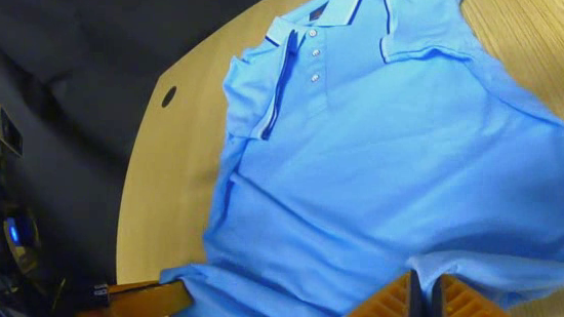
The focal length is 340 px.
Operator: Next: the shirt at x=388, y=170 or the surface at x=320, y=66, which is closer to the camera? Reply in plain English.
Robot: Looking at the shirt at x=388, y=170 and the surface at x=320, y=66, what sits nearer the lens is the shirt at x=388, y=170.
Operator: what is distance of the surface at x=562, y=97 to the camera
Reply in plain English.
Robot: The surface at x=562, y=97 is at a depth of 6.0 in.
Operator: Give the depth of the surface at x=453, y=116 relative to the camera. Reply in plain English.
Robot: In camera coordinates, the surface at x=453, y=116 has a depth of 8.0 in.
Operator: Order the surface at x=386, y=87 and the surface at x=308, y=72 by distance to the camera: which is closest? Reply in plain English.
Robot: In the comparison between the surface at x=386, y=87 and the surface at x=308, y=72, the closer to the camera is the surface at x=386, y=87.
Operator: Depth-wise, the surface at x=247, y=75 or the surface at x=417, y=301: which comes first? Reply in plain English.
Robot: In this photo, of the surface at x=247, y=75 and the surface at x=417, y=301, the one closer to the camera is the surface at x=417, y=301.
